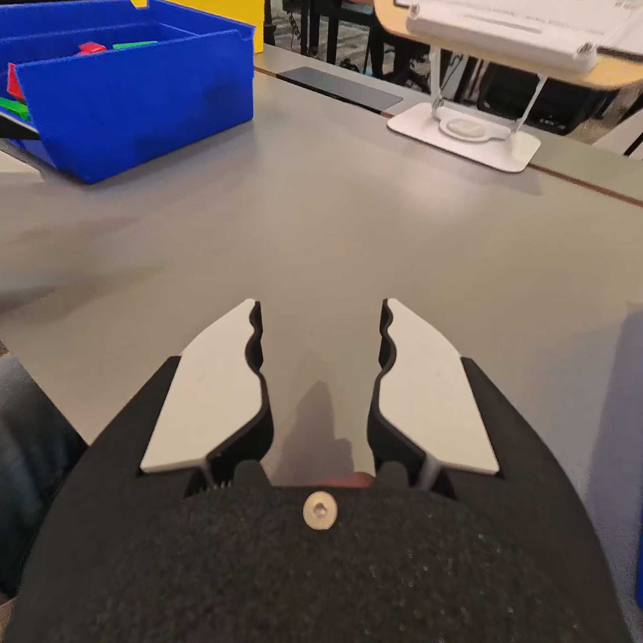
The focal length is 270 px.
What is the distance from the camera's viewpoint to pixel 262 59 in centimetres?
62.6

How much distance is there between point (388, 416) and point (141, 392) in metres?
0.068

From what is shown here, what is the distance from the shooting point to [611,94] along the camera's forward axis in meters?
2.728

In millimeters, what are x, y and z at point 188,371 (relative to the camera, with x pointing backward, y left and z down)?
(-84, 40, 15)

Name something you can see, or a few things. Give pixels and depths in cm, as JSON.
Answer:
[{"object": "table", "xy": [350, 224], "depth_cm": 29.9}]

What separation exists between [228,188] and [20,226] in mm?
197

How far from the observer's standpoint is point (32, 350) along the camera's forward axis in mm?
191

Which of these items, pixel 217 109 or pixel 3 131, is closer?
pixel 3 131

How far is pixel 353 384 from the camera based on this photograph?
7.63 inches

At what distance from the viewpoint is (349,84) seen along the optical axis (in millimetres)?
568

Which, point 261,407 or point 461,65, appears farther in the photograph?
point 461,65

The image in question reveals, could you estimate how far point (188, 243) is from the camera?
0.264 m

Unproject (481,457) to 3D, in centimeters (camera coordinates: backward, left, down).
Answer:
(-6.2, -3.6, 3.1)

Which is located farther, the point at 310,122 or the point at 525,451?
the point at 310,122

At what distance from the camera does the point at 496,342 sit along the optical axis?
22.3cm

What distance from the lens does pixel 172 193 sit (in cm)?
30.9

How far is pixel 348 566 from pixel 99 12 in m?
0.645

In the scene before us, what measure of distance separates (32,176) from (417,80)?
3.401 metres
